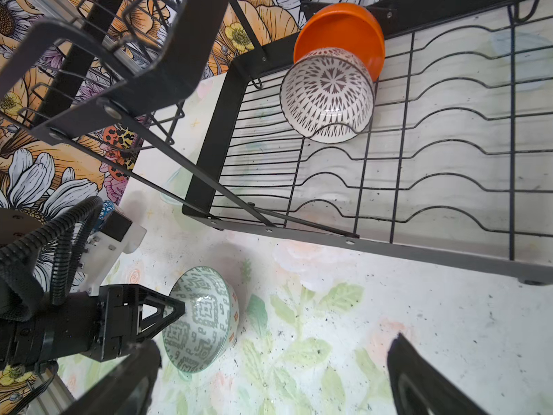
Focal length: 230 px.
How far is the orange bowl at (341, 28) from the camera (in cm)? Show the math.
Real size ≈ 9.7 cm
Edge pixels: (303, 28), (384, 47)
Apparent size = √((384 − 303)² + (47 − 28)²) = 83 px
Distance = focal length × real size / apparent size = 230 × 9.7 / 83 = 26.9 cm
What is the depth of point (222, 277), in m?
0.292
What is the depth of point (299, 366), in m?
0.269
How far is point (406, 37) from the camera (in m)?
0.301
